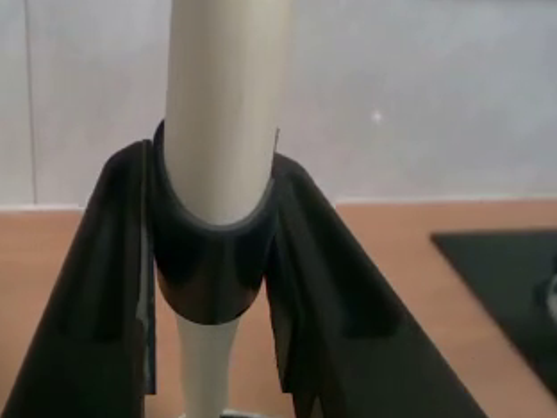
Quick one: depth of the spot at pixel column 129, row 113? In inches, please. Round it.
25 inches.
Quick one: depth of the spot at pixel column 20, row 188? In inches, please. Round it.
26 inches.
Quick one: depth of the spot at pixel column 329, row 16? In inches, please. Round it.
26 inches.
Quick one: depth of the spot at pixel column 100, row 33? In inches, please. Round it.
22 inches.
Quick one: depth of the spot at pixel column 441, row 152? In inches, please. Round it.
33 inches.
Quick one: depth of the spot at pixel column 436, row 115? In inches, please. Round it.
31 inches.
